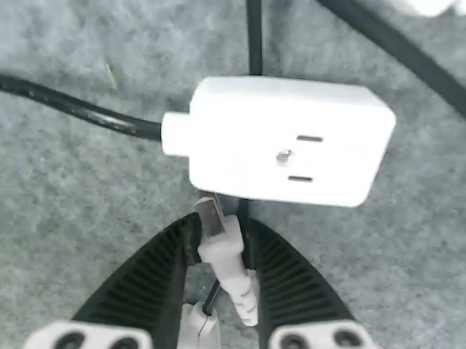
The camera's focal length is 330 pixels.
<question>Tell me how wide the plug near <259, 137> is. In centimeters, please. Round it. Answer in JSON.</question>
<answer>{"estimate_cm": 3}</answer>
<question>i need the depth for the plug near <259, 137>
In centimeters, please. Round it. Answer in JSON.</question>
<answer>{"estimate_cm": 8}</answer>
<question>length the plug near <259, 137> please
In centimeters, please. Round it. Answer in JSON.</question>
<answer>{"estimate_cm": 6}</answer>
